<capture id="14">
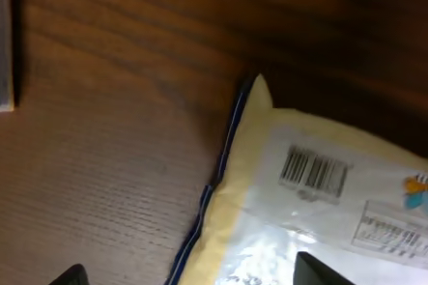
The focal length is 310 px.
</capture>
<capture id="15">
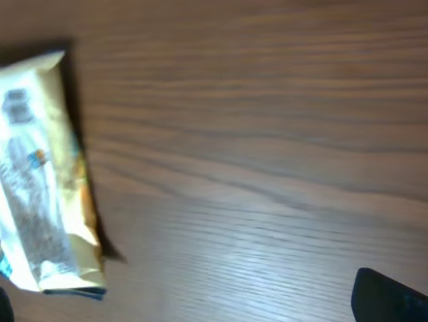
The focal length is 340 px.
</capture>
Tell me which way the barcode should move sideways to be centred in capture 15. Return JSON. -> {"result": "right"}
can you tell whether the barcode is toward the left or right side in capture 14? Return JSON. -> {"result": "right"}
